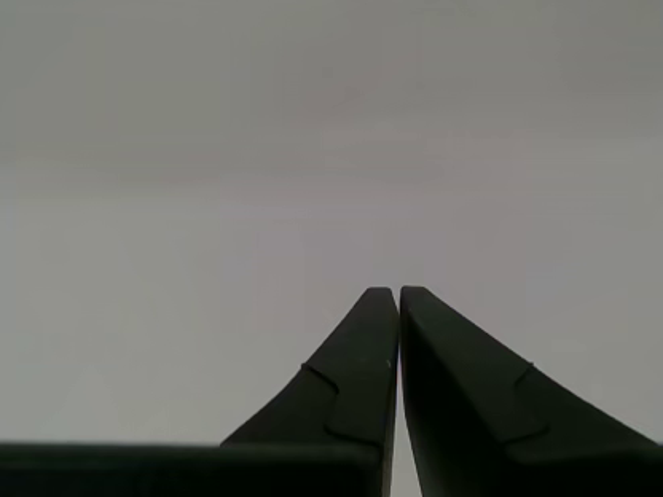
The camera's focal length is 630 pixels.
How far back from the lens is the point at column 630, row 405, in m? Looks like 0.195 m.
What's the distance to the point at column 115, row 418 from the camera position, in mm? That's 211 mm.
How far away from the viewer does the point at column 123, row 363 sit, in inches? It's roughly 8.3 in from the lens.
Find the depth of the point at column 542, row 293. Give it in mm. It's 197 mm away.
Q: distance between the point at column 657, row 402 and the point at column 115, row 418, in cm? About 17.3 cm apart.
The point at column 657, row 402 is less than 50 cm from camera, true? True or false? true
